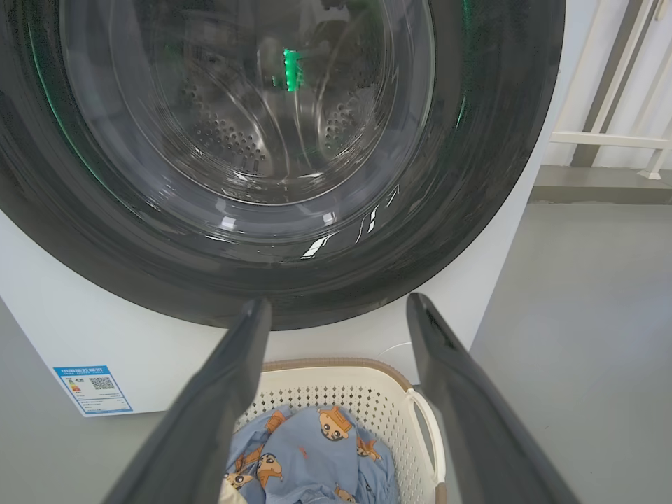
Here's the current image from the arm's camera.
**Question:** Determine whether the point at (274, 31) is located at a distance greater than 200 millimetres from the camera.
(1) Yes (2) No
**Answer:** 1

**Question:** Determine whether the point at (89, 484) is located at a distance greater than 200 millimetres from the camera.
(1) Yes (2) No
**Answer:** 1

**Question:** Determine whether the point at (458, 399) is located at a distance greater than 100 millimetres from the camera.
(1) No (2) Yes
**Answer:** 1

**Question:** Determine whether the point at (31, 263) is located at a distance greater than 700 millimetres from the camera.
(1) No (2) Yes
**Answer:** 1

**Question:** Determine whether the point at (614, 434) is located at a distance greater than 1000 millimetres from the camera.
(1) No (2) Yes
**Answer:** 1

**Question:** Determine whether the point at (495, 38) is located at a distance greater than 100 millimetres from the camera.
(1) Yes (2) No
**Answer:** 1

